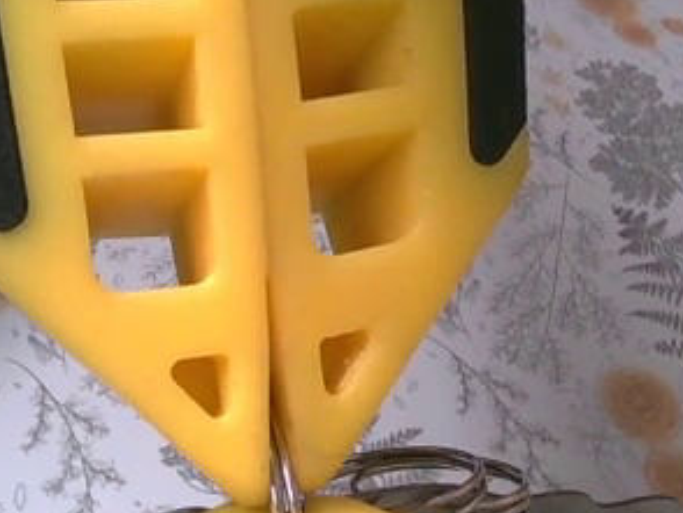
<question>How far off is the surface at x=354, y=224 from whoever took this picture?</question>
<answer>Depth: 3.9 inches.</answer>
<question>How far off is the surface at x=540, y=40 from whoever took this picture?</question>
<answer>Depth: 25.9 inches.</answer>
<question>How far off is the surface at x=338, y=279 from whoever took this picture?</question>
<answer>Depth: 3.2 inches.</answer>
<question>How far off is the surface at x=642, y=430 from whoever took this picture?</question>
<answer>Depth: 17.9 inches.</answer>
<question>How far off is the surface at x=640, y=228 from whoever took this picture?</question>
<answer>Depth: 21.5 inches.</answer>
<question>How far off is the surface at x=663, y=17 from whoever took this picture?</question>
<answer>Depth: 27.6 inches.</answer>
